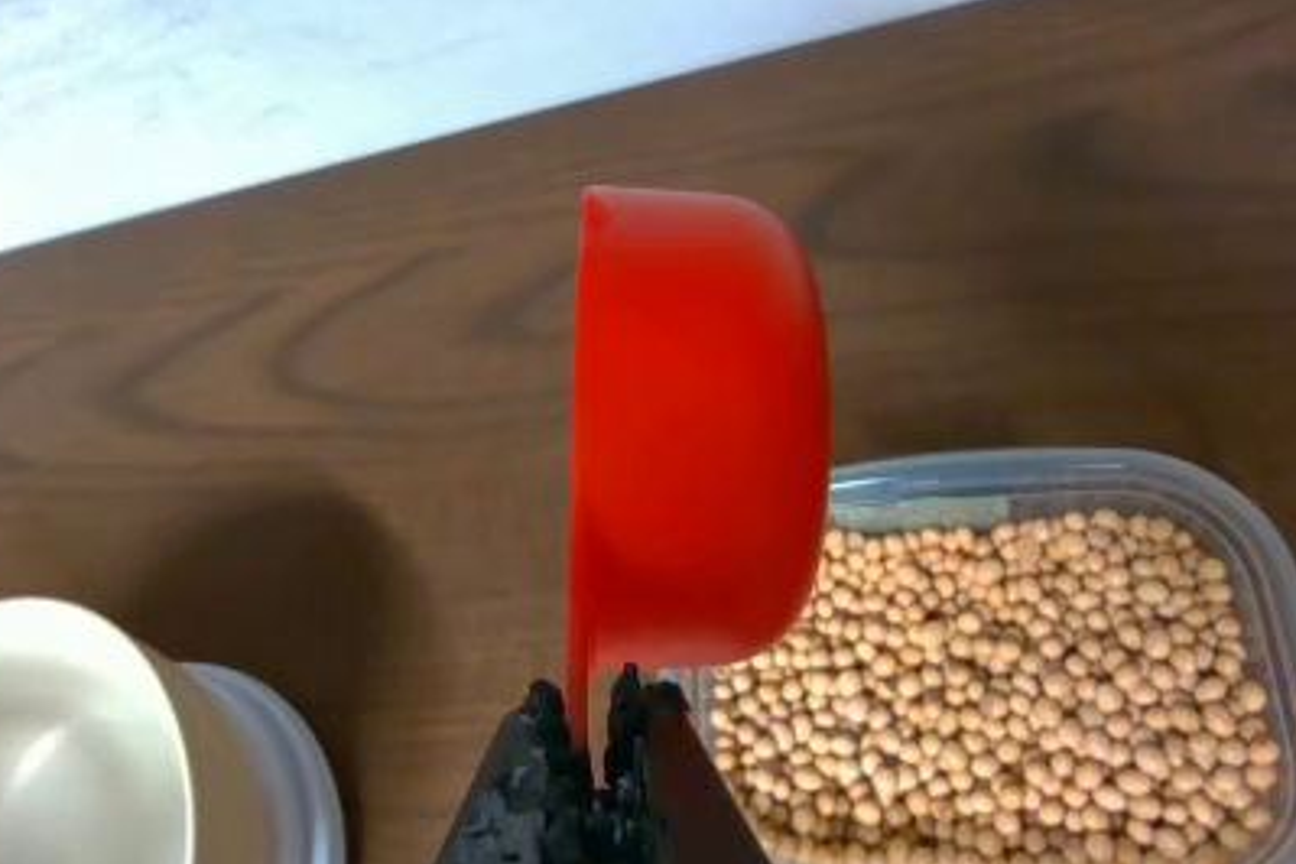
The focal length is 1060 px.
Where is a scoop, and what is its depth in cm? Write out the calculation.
Position in the image: (699, 323)
Edge pixels: (696, 662), (703, 195)
Size in pixels = √((703 - 696)² + (662 - 195)²) = 467 px
True size ≈ 4.8 cm
Distance from the camera = focal length × true size / size in pixels = 1060 × 4.8 / 467 = 10.9 cm
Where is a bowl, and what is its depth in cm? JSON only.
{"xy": [976, 492], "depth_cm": 28.8}
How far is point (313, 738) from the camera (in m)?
0.391
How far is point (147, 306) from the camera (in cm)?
52.0
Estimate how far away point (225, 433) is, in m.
0.472
